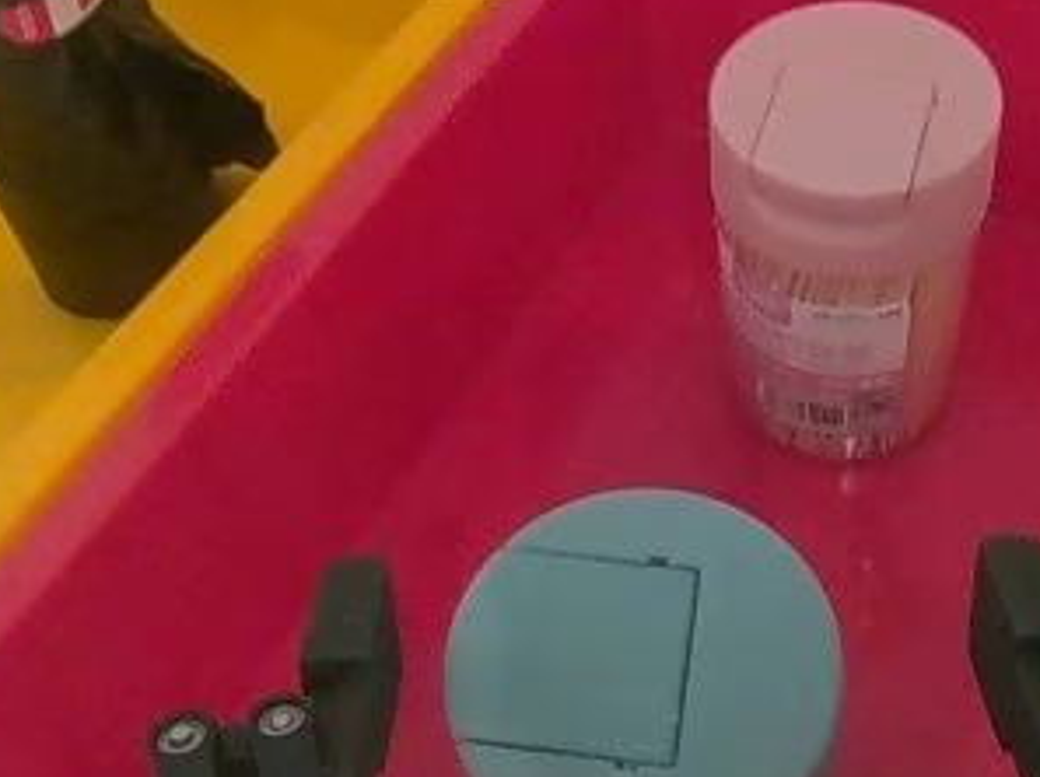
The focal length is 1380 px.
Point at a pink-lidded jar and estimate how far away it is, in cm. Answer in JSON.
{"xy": [852, 106], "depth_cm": 23.3}
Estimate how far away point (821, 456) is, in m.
0.279
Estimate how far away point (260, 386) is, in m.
0.233
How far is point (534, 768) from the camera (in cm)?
16.0
